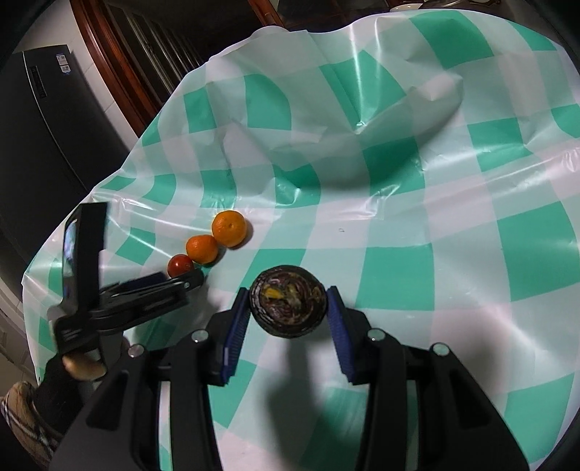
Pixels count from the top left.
Prompt: Tell me the distance from the camera to point (220, 243). A rough figure will do.
Response: Around 25 centimeters.

Prompt: Where along the depth axis is point (244, 219), counting from the camera? A rough figure will do.
Response: I'd say 26 centimeters.

Prompt: Of the two, point (270, 386) and point (430, 358), which is closest to the camera?
Response: Pretty sure it's point (430, 358).

Prompt: From this vantage point, how far off is point (328, 252)? A rough figure will do.
Response: Somewhere near 20 centimeters.

Prompt: From this vantage point, how far off is point (194, 232)? A rough figure will do.
Response: I'd say 28 centimeters.

